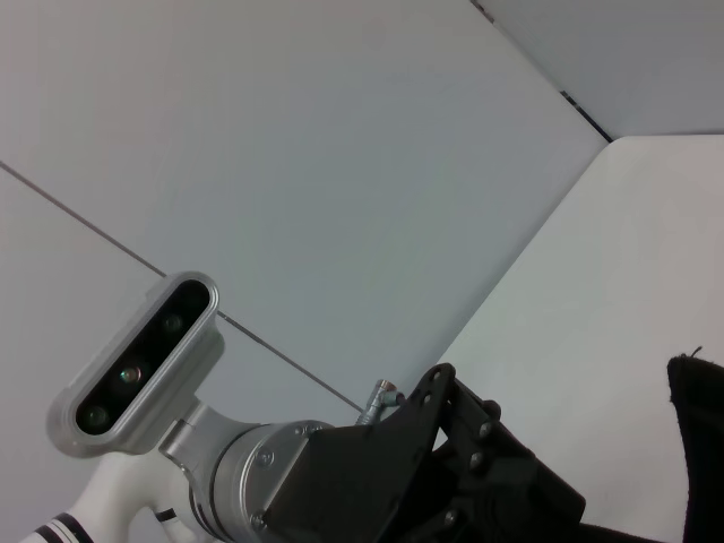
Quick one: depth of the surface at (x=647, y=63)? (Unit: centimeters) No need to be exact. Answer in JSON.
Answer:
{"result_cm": 60}
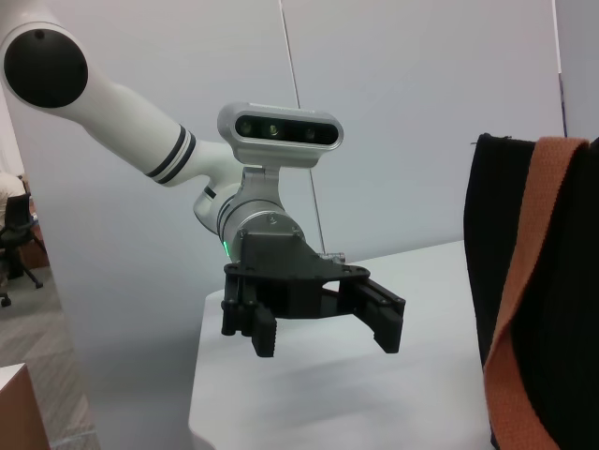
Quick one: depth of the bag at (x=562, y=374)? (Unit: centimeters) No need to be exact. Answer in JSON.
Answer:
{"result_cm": 27}
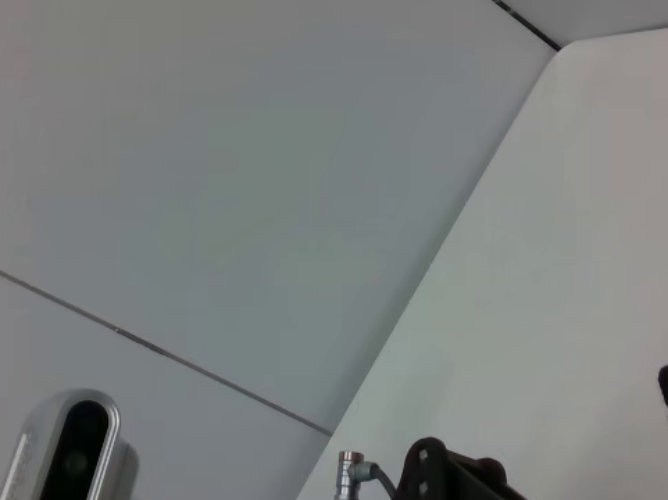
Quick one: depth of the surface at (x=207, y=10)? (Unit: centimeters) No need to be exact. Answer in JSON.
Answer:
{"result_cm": 67}
